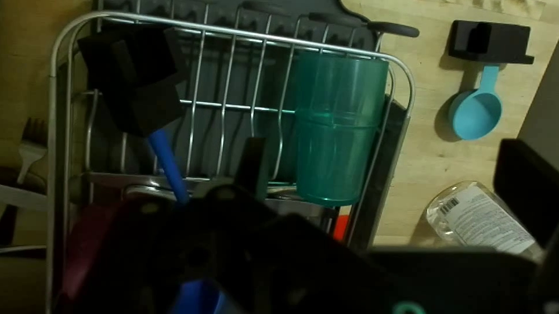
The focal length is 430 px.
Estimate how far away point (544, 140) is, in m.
1.103
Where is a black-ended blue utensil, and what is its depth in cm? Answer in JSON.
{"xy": [169, 165], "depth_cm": 39.3}
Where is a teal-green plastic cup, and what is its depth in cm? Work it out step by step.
Pixel: (340, 128)
Edge pixels: (325, 206), (344, 55)
Apparent span = sqrt((344 - 325)^2 + (206 - 55)^2) = 152 px
Physical span: about 14.5 cm
Depth = focal length * physical span / apparent span = 430 * 14.5 / 152 = 41.0 cm
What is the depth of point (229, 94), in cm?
46.5
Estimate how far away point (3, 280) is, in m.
0.513
